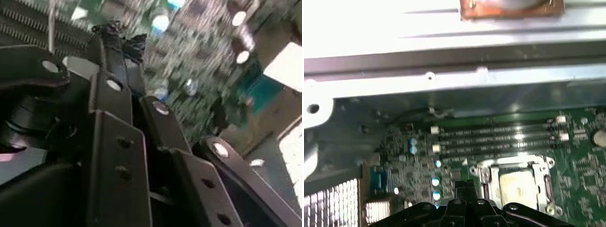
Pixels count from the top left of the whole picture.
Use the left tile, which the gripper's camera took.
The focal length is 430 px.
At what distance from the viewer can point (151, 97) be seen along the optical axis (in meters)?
0.131

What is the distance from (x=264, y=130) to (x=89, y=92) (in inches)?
5.30

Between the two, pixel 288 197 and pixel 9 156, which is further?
pixel 288 197

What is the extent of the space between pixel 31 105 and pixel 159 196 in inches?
1.46

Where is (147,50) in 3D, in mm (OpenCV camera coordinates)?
(-2, -32, 222)

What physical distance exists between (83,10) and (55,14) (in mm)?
14

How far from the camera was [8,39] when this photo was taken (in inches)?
8.43

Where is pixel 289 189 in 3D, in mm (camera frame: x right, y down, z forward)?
(58, 32, 198)

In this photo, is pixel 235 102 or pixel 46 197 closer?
pixel 46 197

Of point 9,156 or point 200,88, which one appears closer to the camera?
point 9,156

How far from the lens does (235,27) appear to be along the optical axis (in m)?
0.215

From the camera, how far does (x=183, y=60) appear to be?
227 millimetres

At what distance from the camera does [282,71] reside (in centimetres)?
19.7

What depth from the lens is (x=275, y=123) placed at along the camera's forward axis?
0.723ft

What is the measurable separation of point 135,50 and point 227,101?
0.100m

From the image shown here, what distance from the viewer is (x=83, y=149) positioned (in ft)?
0.297

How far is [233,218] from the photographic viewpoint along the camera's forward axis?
0.090m
